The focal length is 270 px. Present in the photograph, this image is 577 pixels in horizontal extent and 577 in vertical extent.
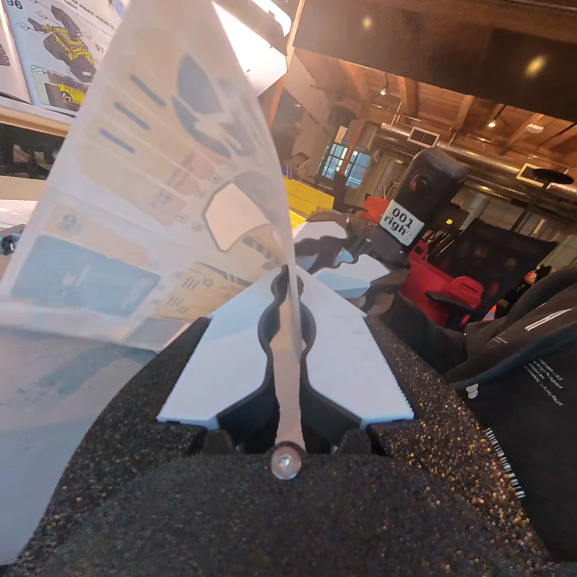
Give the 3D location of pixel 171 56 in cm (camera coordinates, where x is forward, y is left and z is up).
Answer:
(8.7, 3.7, 7.4)

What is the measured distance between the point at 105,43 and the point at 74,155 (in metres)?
0.45

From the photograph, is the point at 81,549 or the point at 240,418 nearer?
the point at 81,549

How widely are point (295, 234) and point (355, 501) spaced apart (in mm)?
163

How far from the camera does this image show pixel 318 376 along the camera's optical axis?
7.4 centimetres

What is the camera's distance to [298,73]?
14.778 ft

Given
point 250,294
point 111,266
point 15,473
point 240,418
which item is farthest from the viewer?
point 15,473

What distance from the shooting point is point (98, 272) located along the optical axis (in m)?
0.14

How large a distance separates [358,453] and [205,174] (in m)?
0.11

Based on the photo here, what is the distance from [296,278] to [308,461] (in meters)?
0.08

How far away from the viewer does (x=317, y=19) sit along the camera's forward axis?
3.55 metres

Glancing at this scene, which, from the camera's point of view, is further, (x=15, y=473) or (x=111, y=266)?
(x=15, y=473)

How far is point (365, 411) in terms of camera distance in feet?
0.21

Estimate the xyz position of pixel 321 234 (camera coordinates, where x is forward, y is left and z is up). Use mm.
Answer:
(210, -27, 42)

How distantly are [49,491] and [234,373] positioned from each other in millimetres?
179

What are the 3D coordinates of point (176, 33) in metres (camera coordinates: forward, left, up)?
(0.084, 0.034, 0.078)

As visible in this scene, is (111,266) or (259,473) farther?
(111,266)

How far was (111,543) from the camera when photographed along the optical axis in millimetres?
42

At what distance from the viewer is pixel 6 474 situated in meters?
0.16

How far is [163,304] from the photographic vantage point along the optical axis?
0.16 m

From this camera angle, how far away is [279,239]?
0.13m

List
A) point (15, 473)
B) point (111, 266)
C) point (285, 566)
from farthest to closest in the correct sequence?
point (15, 473), point (111, 266), point (285, 566)

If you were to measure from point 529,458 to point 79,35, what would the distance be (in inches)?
24.69
